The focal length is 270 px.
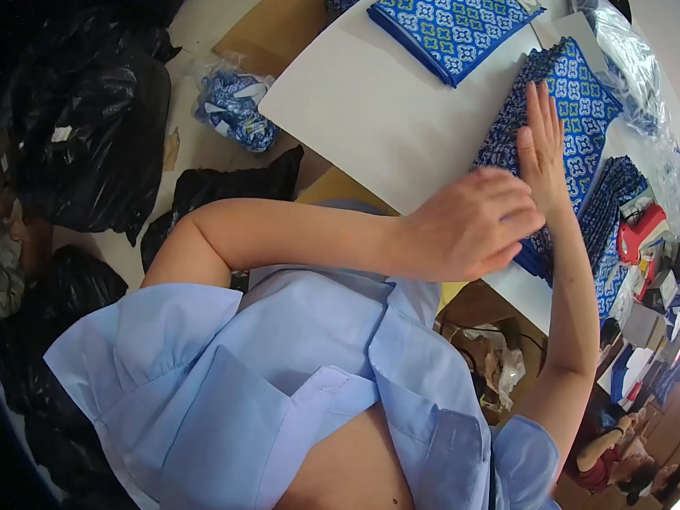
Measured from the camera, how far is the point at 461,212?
183 mm

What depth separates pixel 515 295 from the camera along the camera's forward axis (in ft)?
1.132

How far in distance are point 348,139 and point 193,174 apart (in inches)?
29.52

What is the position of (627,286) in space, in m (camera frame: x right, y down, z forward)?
(0.693, 0.084, 0.355)

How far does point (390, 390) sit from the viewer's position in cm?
15.6

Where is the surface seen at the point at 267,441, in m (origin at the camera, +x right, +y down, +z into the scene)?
(-0.035, 0.081, 0.093)

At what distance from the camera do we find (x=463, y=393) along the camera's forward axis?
7.28 inches

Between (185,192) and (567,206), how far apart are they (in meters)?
0.999

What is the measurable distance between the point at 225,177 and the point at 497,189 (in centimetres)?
82.4

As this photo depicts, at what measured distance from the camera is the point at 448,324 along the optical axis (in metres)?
0.735

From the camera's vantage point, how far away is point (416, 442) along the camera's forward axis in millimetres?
133

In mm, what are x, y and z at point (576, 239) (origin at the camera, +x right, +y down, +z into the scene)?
(253, -15, 203)

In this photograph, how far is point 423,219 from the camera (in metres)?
0.204

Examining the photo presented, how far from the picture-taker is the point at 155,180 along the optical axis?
38.69 inches

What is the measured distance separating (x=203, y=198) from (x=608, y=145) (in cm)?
110.2

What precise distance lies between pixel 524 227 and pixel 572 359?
18.9cm

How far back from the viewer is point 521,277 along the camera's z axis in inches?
13.31
